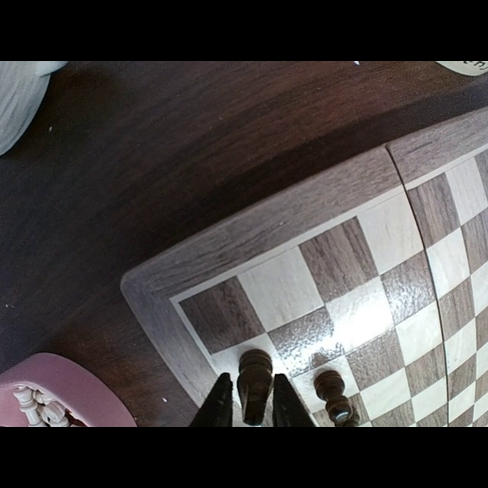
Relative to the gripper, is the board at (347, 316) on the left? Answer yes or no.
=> No
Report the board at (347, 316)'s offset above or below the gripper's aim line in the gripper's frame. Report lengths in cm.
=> up: 1
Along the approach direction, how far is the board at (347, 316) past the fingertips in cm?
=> 3
